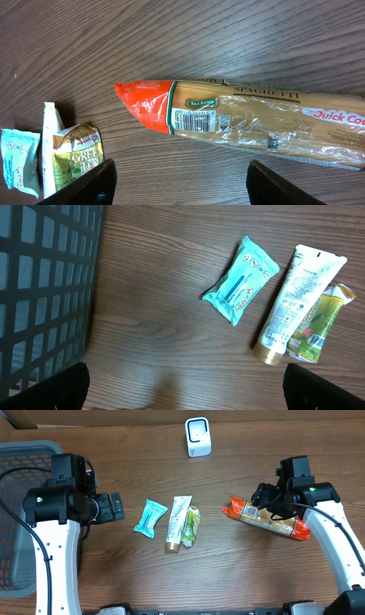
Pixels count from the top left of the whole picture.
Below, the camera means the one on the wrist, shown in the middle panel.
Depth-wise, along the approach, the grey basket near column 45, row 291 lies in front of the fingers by 3.8 inches.
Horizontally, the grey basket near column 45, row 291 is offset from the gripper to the left.
